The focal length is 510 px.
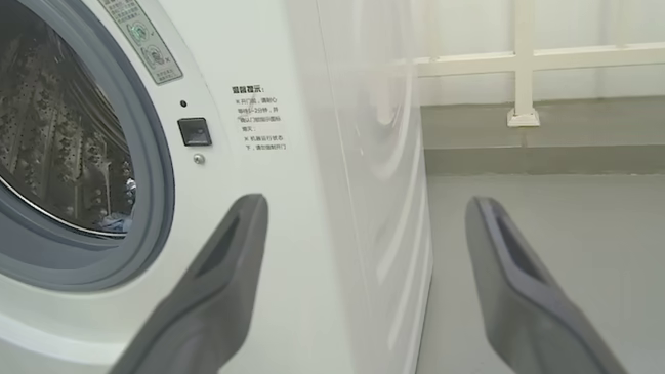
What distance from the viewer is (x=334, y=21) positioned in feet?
1.188

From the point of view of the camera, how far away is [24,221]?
57.5 cm

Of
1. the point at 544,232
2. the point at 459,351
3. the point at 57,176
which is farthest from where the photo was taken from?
the point at 544,232

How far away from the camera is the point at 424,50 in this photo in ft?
4.071

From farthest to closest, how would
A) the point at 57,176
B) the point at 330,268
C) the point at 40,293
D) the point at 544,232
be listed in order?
1. the point at 544,232
2. the point at 57,176
3. the point at 40,293
4. the point at 330,268

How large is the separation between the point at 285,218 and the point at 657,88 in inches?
47.79

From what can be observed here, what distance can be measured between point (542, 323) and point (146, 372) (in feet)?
0.186

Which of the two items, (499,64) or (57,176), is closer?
(57,176)

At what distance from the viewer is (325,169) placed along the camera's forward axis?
1.155ft

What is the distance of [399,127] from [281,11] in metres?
0.330

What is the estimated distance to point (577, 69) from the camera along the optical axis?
1146 mm

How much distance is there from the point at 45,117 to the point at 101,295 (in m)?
0.216

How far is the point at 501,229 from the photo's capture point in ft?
0.312

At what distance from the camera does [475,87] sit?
1324mm

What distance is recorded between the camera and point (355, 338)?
418 mm

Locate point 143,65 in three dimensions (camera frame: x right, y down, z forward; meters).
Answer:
(-0.134, -0.087, 0.357)

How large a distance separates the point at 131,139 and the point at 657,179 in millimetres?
1069

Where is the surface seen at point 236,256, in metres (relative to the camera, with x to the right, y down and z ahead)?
(-0.017, 0.012, 0.088)

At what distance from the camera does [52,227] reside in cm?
58.1

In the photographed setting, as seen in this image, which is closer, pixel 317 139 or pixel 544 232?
pixel 317 139

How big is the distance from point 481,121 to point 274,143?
1048mm

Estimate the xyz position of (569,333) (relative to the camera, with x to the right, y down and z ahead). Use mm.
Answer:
(34, 21, 71)

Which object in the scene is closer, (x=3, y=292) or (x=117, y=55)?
(x=117, y=55)
